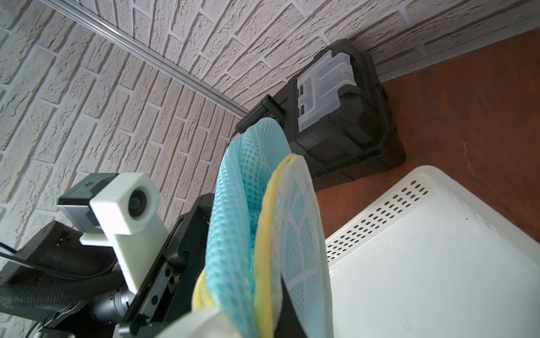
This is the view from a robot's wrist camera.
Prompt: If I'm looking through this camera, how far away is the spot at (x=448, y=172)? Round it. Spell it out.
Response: Twenty-nine centimetres

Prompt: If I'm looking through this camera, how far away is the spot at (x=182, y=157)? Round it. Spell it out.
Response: Seventy-two centimetres

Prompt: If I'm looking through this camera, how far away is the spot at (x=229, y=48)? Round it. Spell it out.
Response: Fifty-four centimetres

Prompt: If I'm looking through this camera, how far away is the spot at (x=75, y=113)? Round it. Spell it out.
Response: Fifty-six centimetres

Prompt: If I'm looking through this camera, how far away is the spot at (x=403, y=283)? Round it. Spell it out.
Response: Twenty-nine centimetres

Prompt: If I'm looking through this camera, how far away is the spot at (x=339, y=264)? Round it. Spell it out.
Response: Thirty-eight centimetres

